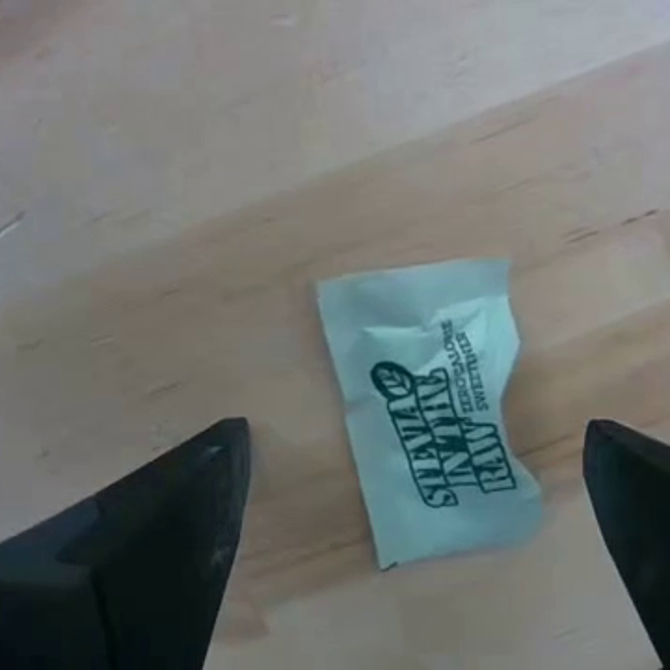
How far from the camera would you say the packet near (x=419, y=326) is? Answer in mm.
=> 105
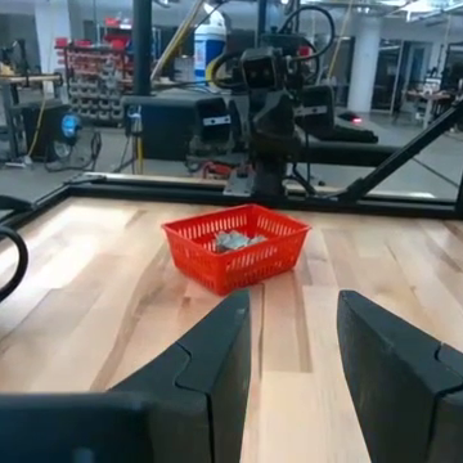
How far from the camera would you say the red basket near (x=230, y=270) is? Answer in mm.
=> 432
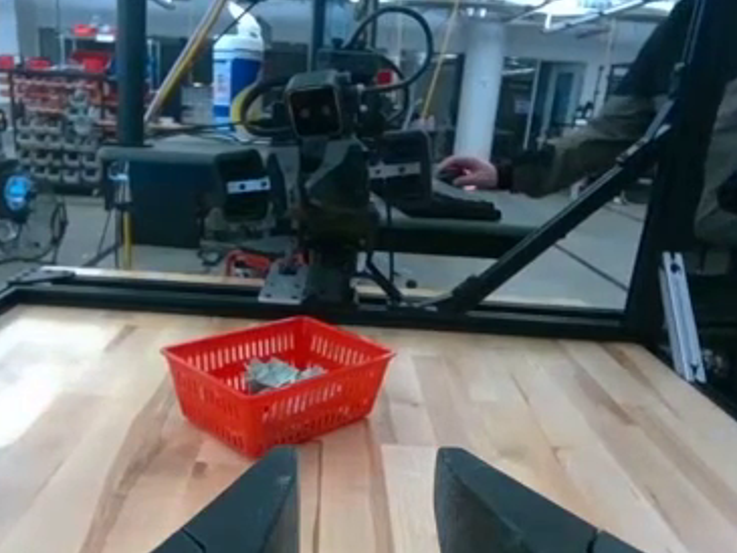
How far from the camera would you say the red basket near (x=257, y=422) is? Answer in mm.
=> 425
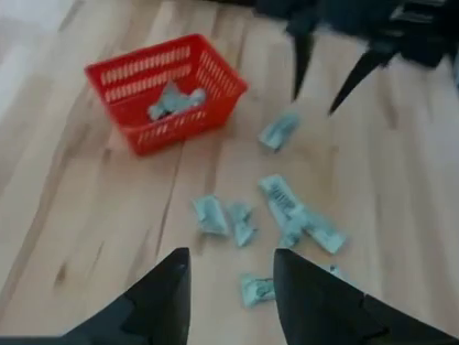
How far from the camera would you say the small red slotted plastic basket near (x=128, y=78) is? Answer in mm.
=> 429
